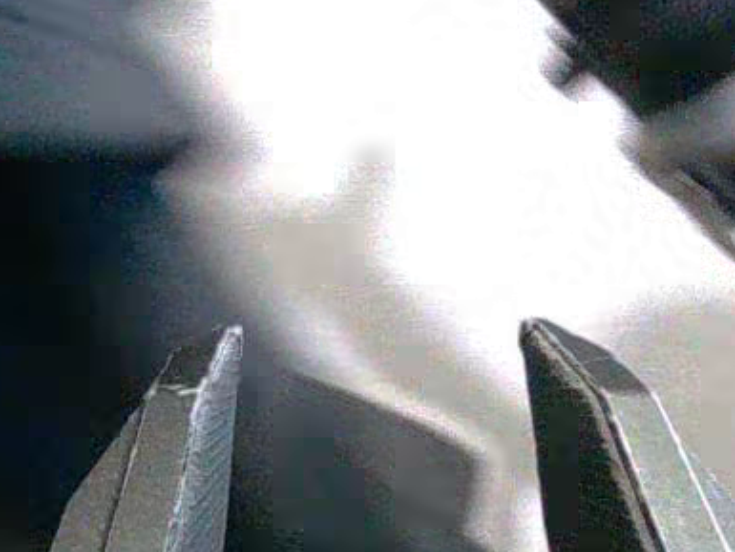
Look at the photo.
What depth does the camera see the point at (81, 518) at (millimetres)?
Its depth is about 72 millimetres.
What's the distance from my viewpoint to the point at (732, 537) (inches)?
Somewhere near 2.8 inches.
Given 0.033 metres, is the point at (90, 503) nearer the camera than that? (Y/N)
N.
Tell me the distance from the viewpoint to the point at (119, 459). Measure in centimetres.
Estimated at 7.7 centimetres.
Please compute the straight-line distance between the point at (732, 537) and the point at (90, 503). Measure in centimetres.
Straight line: 5.8 centimetres.
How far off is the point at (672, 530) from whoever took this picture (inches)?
About 2.8 inches from the camera.
